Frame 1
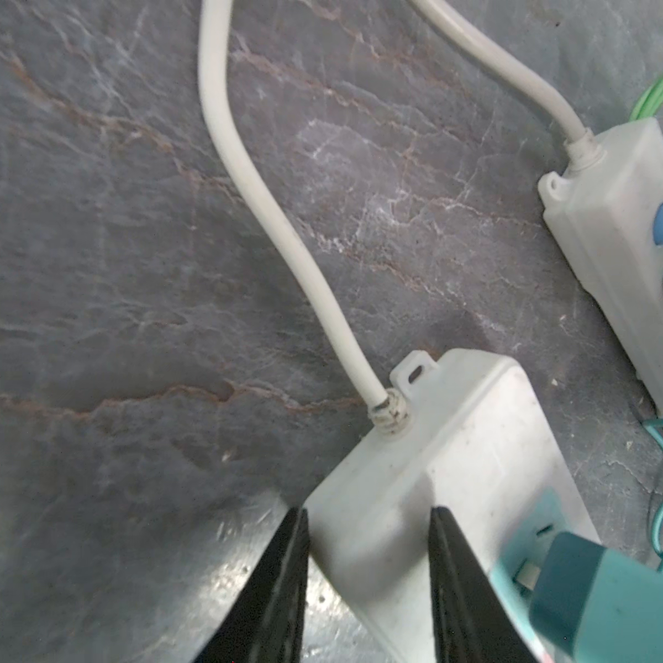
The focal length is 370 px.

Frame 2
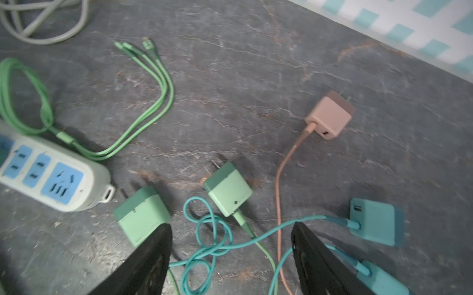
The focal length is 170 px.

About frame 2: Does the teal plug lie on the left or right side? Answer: right
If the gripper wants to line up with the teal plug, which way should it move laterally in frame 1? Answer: right
